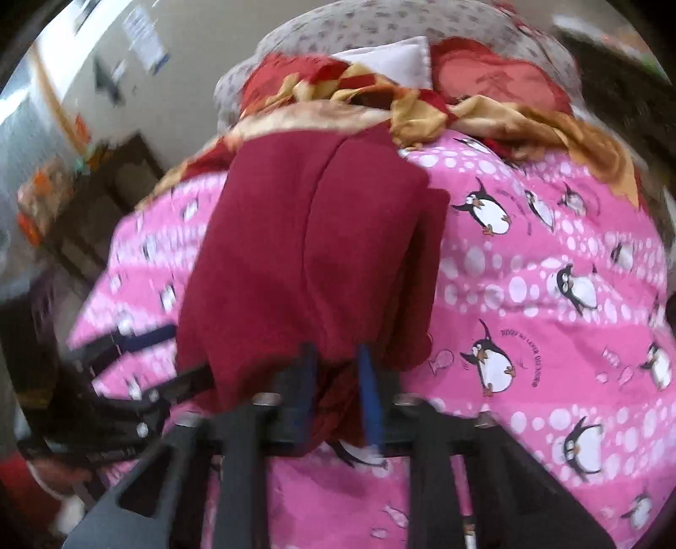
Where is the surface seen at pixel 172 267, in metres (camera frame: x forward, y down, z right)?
(0.320, -0.025, -0.240)

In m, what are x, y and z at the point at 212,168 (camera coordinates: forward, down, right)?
(0.360, -0.188, -0.206)

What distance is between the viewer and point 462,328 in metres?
0.181

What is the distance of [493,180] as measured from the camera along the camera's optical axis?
201 mm

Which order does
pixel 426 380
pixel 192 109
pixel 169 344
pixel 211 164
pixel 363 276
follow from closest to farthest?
1. pixel 363 276
2. pixel 426 380
3. pixel 169 344
4. pixel 211 164
5. pixel 192 109

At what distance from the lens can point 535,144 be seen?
0.260 metres

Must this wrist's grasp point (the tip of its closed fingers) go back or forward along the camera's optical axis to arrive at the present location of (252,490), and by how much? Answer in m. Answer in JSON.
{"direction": "back", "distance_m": 0.087}

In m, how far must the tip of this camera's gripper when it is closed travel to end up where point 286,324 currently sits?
0.038

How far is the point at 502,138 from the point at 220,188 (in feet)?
1.378

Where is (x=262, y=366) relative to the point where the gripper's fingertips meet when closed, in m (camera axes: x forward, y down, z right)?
(0.010, 0.011, -0.044)

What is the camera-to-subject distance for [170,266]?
1.057 feet

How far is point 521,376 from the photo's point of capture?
14.9 centimetres

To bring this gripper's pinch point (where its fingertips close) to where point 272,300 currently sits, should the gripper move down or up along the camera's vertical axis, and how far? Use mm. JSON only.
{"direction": "up", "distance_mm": 27}

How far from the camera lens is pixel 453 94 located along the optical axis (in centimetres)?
49.9

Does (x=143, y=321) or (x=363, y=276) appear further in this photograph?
(x=143, y=321)

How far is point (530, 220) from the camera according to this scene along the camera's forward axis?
181mm

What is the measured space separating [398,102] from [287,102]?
25.8 centimetres

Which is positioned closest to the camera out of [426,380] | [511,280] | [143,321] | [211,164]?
[426,380]

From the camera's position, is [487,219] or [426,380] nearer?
[426,380]

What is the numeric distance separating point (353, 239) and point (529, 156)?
14.01 inches

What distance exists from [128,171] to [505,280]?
7.632ft

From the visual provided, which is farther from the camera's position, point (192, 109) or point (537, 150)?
point (192, 109)

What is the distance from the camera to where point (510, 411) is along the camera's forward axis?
0.140m

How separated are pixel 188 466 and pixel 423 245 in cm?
16.8

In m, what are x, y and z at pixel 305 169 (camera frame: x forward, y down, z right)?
(0.180, -0.085, -0.025)

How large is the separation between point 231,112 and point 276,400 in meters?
1.033

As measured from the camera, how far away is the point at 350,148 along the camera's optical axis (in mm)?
177
